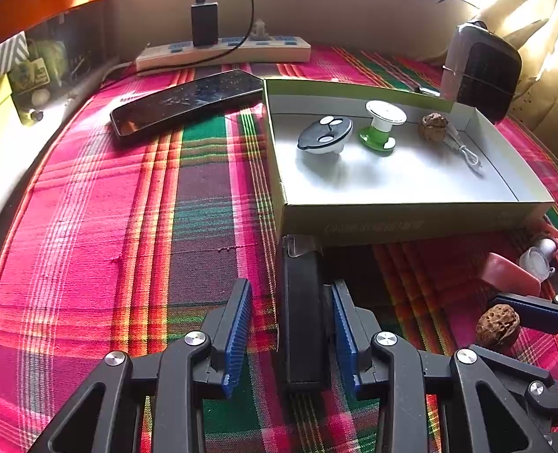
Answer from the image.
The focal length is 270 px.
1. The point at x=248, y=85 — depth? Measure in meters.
0.255m
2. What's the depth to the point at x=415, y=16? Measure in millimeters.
398mm
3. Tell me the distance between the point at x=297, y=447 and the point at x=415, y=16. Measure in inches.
27.0in
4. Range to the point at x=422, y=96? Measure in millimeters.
223mm
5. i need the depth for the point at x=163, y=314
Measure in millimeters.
120mm
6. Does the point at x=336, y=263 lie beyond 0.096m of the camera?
yes
